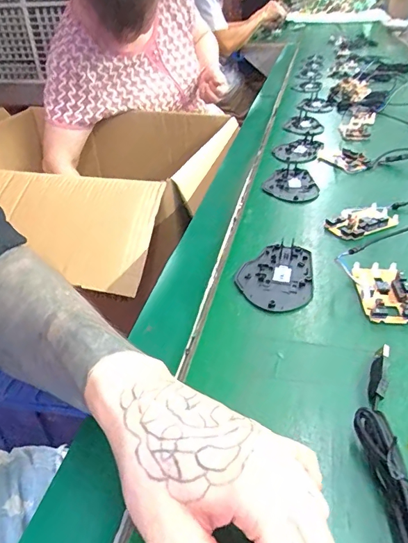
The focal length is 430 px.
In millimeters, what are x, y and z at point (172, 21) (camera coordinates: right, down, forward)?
(-77, -614, 1052)

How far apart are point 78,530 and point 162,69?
101.7 cm

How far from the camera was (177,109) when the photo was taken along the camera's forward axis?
1.070m

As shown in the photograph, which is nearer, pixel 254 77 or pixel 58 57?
pixel 58 57

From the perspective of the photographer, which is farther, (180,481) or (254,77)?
(254,77)

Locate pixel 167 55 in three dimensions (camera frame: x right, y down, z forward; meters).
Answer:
(-0.088, -0.527, 1.041)

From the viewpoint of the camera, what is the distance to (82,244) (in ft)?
2.210

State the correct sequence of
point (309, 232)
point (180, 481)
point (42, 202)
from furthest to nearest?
1. point (42, 202)
2. point (309, 232)
3. point (180, 481)

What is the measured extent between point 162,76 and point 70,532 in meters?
1.007

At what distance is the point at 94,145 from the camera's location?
1.067m

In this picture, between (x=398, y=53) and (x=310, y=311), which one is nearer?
(x=310, y=311)

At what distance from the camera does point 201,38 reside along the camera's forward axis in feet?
3.841

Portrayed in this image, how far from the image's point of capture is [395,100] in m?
0.928

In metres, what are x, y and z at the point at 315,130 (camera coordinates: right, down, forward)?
(0.213, -0.269, 0.813)

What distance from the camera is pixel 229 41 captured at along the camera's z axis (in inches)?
85.18

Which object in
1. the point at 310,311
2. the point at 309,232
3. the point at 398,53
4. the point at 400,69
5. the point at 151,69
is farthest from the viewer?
the point at 398,53

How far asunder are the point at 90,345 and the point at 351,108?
856mm

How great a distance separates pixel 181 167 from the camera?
0.992 meters

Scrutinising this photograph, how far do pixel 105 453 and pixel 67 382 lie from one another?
58 millimetres

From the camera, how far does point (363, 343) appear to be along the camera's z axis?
34.7 cm

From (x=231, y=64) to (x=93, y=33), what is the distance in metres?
1.474

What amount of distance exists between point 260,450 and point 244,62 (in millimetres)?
2289

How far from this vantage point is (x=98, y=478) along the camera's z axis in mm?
263
